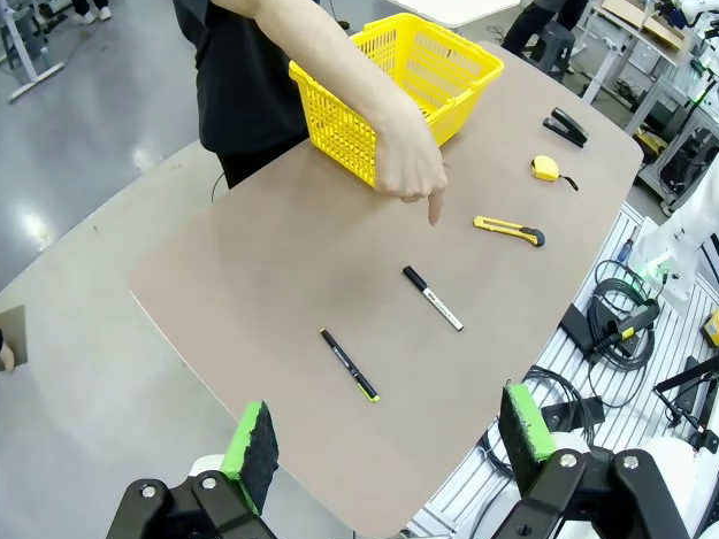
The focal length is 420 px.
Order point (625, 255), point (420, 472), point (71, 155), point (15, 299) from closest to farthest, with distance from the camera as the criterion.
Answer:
point (420, 472), point (625, 255), point (15, 299), point (71, 155)

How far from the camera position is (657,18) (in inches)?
62.95

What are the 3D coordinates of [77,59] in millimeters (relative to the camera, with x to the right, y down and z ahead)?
(-2151, -1610, 2363)

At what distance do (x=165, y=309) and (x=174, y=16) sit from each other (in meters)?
3.177

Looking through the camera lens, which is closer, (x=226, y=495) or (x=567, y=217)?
(x=226, y=495)

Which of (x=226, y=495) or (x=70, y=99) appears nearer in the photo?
(x=226, y=495)

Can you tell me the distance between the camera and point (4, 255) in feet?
5.092

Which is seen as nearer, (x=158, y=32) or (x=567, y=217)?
(x=567, y=217)

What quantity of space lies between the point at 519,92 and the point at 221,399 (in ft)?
3.310

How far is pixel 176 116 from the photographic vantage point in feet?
6.895

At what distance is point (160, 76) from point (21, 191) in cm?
114.3

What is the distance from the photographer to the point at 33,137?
194.8 cm

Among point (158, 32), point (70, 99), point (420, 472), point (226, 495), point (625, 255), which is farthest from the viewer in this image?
point (158, 32)

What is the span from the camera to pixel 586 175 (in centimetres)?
86.8

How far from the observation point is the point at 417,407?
1.919 feet

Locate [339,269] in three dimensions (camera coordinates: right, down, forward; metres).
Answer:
(-0.032, 0.000, 0.680)

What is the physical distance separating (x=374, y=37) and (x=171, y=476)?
57.17 inches

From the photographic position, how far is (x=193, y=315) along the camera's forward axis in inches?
24.19

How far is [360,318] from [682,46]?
222.4 centimetres

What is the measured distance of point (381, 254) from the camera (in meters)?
0.701

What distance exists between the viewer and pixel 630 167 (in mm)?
920

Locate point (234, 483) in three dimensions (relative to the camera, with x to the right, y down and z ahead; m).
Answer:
(-0.034, 0.058, 0.099)

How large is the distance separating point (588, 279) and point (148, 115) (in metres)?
2.329
